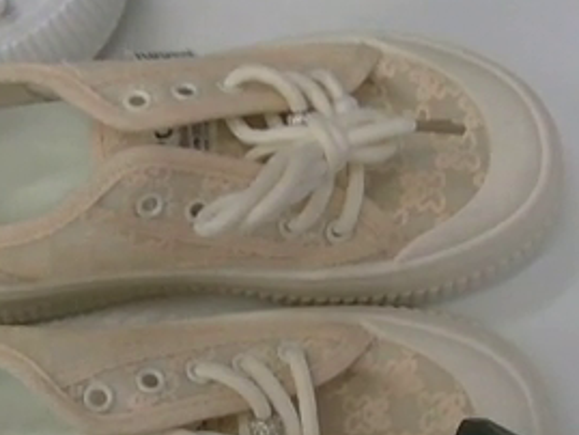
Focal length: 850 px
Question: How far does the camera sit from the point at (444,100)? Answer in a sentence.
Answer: Looking through the camera, the point at (444,100) is about 29.8 cm away.

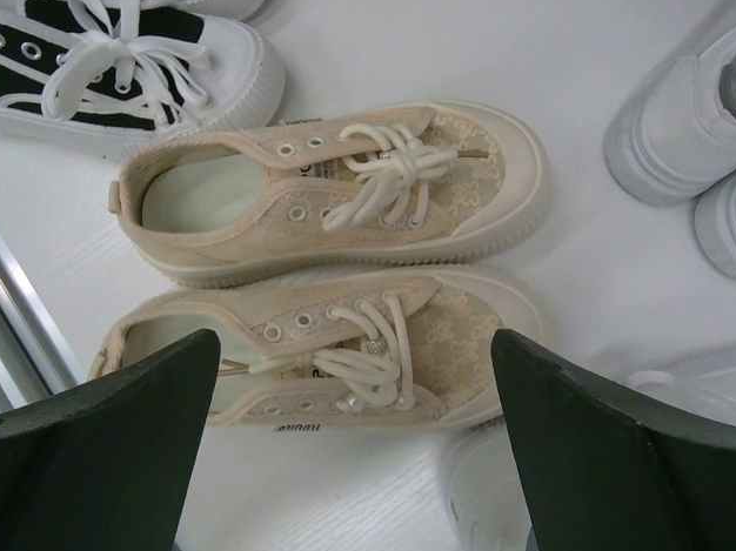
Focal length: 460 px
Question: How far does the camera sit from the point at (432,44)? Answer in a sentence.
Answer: Looking through the camera, the point at (432,44) is about 31.9 cm away.

